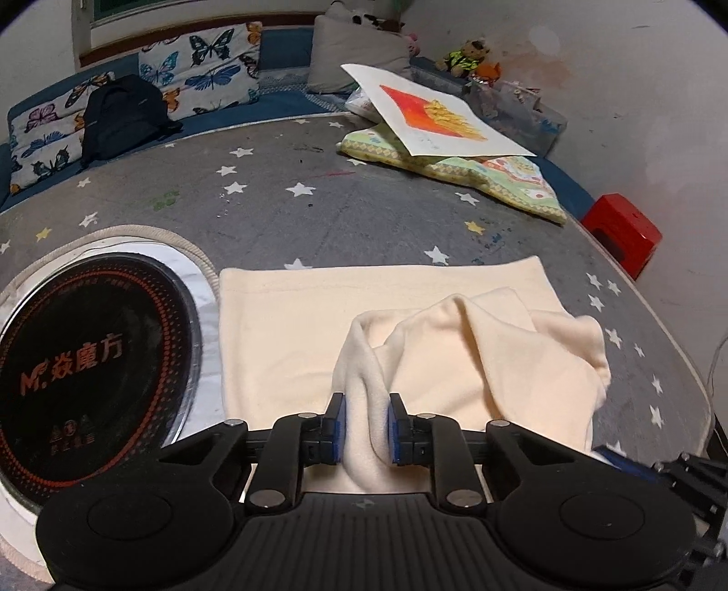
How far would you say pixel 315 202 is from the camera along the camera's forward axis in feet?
1.071

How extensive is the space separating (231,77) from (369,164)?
1395 mm

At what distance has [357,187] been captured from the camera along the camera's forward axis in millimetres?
354

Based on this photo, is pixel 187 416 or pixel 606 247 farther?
pixel 606 247

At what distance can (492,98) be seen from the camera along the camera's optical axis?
1211 mm

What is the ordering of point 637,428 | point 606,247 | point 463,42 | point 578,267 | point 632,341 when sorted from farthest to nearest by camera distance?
1. point 463,42
2. point 606,247
3. point 578,267
4. point 632,341
5. point 637,428

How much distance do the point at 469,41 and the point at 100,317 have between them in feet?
6.794

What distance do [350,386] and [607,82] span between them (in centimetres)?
168.5

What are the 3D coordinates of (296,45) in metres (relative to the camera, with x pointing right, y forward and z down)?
(-0.371, 1.335, -1.456)

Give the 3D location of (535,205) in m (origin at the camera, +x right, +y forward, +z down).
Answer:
(0.218, 0.380, -0.145)

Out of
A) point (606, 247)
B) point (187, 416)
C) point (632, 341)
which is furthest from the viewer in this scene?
point (606, 247)

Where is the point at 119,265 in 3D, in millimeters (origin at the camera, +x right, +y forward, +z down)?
(-227, 248, -49)

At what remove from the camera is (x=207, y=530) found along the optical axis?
47 millimetres

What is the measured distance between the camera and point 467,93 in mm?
1362

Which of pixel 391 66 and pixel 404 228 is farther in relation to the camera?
pixel 391 66

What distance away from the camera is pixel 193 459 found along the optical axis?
0.076m

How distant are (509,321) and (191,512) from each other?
0.677 feet

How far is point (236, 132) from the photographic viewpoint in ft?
1.365

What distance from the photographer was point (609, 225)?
0.975m

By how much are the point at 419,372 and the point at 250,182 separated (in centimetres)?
28.5

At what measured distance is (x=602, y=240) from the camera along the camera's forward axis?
1.018 metres

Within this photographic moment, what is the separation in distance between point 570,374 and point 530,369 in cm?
3.4

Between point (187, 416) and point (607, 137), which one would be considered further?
point (607, 137)
